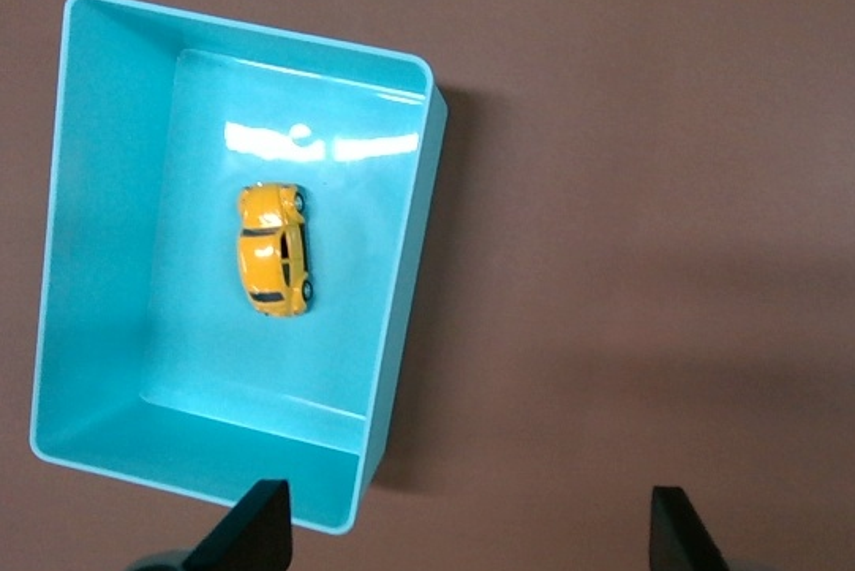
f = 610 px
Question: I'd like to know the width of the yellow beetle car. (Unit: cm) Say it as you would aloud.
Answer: five centimetres

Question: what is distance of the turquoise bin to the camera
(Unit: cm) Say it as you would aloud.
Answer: fifty-two centimetres

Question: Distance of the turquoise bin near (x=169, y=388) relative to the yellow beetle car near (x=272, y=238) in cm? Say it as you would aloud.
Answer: eighteen centimetres

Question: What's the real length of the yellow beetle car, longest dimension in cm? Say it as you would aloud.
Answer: ten centimetres

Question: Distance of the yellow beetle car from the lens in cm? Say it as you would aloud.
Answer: forty-six centimetres

